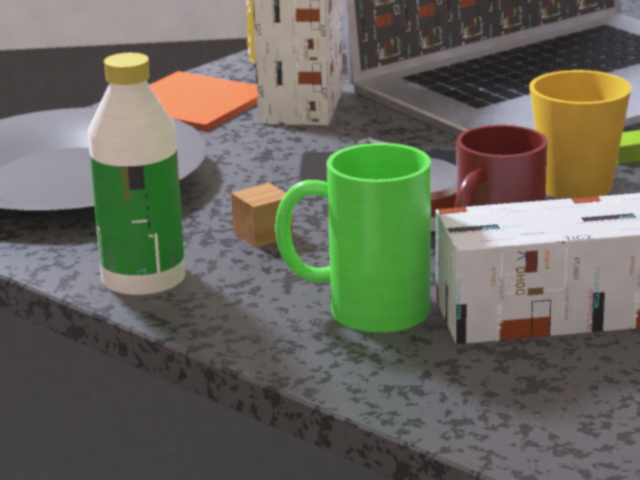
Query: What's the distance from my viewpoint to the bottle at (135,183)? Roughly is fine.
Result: 116 centimetres
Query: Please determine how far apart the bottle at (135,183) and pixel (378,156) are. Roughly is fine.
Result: 17 centimetres
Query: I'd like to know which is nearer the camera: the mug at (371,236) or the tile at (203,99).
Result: the mug
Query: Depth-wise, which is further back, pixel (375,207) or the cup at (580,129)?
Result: the cup at (580,129)
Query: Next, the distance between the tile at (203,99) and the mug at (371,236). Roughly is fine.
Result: 49 centimetres
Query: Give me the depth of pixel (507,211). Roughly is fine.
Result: 114 centimetres
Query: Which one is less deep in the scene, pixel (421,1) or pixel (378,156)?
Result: pixel (378,156)
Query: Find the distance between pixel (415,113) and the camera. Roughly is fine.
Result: 150 centimetres
